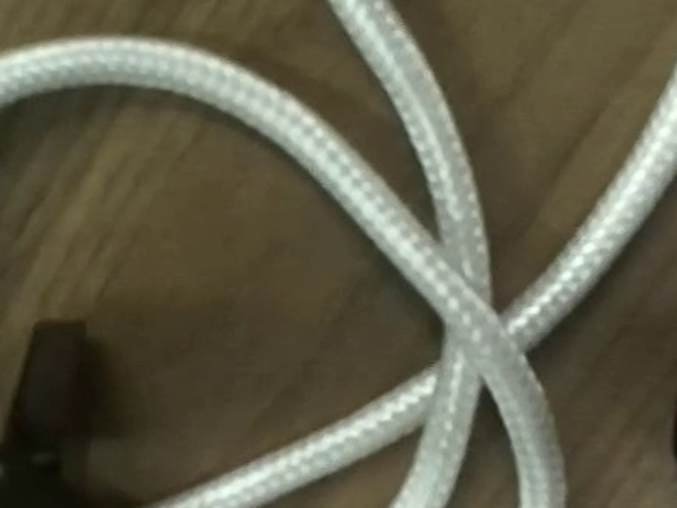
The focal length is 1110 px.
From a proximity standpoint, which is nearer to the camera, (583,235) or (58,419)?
(58,419)

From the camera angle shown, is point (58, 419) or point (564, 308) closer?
point (58, 419)

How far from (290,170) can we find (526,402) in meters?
0.044

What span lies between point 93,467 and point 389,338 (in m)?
0.048

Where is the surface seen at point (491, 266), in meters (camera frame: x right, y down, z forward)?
(0.021, 0.002, 0.162)

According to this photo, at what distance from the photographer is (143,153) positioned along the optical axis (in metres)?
0.152

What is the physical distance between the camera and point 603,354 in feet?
0.551

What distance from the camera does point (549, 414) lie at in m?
0.158

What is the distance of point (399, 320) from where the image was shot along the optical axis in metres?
0.162

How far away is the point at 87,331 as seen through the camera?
15.7cm

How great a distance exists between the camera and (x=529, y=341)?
0.163 metres

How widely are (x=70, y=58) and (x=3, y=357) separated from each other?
0.149 feet

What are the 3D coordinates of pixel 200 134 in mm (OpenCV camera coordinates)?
(-19, -17, 152)

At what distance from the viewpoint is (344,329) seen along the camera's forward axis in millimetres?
162

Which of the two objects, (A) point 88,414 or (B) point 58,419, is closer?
(B) point 58,419

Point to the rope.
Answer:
(479, 323)

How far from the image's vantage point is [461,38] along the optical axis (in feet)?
0.504
